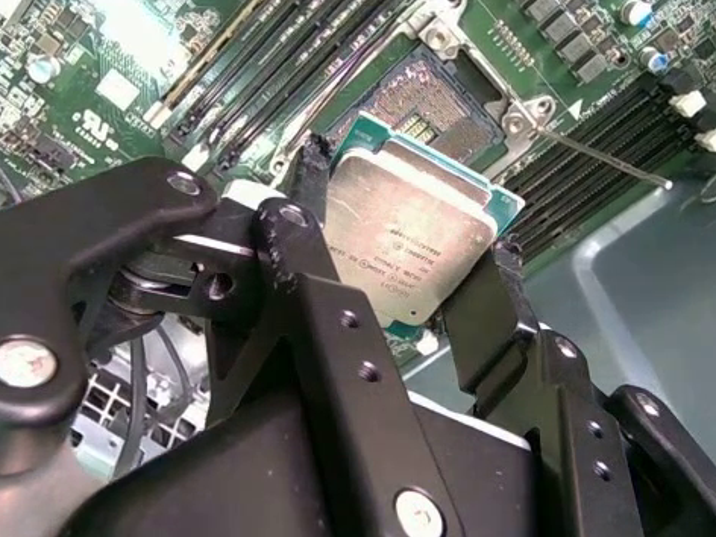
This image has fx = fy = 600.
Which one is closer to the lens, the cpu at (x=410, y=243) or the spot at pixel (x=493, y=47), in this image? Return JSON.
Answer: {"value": "cpu at (x=410, y=243)"}
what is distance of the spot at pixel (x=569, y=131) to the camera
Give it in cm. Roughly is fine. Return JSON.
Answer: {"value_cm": 24}
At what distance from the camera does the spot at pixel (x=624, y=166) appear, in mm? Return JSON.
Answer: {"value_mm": 250}
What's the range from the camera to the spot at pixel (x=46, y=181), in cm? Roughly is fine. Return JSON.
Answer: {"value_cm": 26}
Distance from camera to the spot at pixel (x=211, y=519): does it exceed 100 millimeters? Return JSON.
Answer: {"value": false}
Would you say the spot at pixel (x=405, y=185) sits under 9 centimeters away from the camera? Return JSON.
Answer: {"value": false}
